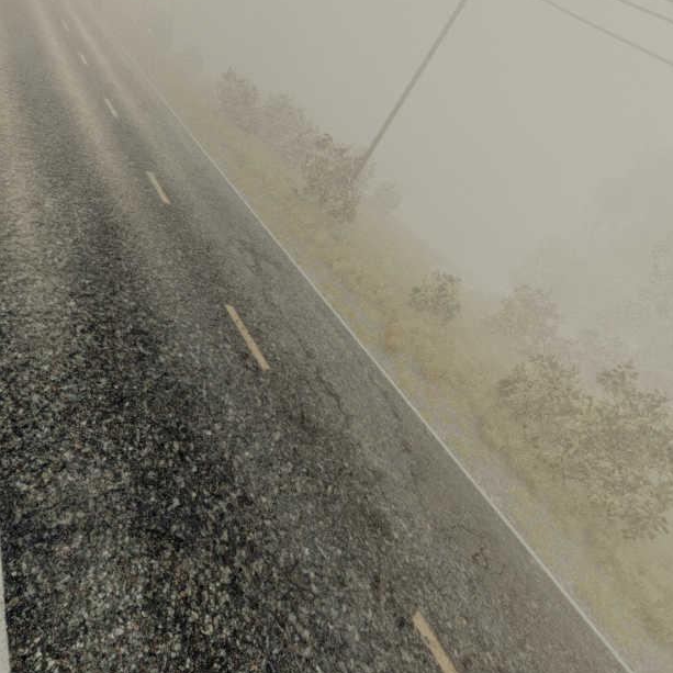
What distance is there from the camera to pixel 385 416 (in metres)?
7.32

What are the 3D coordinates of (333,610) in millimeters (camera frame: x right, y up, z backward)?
(-37, -2987, -3833)

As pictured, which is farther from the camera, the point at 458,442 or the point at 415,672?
the point at 458,442

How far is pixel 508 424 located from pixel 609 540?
127 inches

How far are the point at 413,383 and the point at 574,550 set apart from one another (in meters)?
5.04

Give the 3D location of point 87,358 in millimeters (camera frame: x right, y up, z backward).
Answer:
(-3246, -283, -4539)

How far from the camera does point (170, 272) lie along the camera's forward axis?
6.88 metres

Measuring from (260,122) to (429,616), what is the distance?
31.1m

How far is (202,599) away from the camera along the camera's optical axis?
10.8 feet

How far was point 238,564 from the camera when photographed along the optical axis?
12.1ft

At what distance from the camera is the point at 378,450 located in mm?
6298

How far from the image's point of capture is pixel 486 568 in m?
5.63

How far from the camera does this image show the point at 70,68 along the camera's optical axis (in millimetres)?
13232

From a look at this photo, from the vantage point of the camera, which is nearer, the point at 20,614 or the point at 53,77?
the point at 20,614

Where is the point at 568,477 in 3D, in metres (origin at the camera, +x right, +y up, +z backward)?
(6.56, -3.97, -10.04)

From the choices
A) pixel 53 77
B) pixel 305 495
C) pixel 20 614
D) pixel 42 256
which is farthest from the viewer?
pixel 53 77

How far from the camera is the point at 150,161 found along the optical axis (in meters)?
10.6

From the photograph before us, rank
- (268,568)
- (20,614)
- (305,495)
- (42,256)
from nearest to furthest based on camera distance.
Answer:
(20,614) → (268,568) → (305,495) → (42,256)

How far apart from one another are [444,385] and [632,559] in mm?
6063

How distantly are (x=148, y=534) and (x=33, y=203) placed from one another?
6.31 m

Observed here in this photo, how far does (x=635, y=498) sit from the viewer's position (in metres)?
8.37
